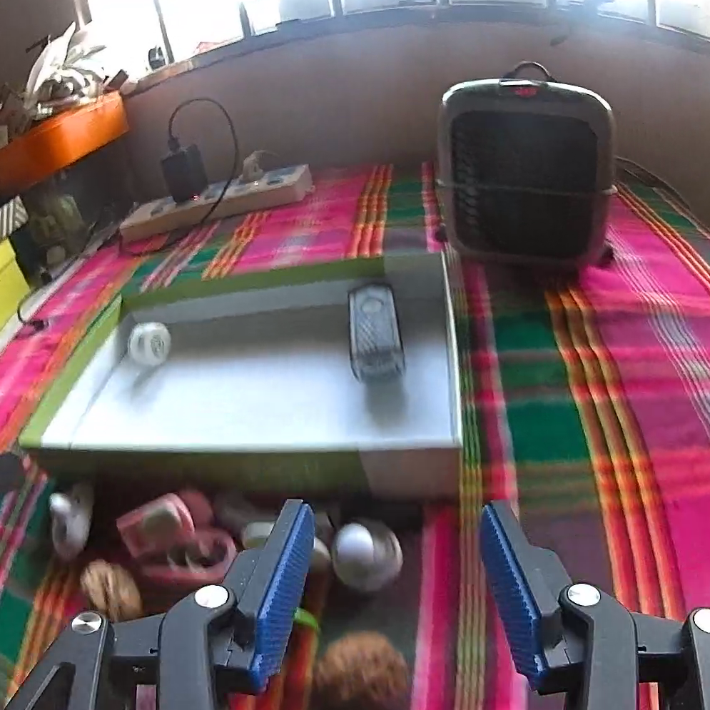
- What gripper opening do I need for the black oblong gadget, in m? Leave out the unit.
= 0.027
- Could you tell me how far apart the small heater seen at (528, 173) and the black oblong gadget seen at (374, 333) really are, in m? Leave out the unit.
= 0.142
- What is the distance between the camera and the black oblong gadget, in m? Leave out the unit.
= 0.222
